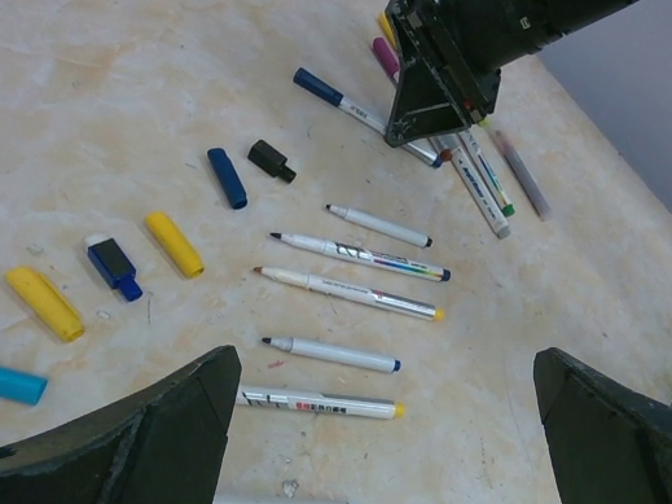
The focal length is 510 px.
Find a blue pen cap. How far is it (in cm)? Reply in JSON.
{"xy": [304, 78], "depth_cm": 40.2}
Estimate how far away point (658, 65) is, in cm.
62.4
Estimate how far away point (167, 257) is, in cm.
28.6
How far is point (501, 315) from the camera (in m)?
0.397
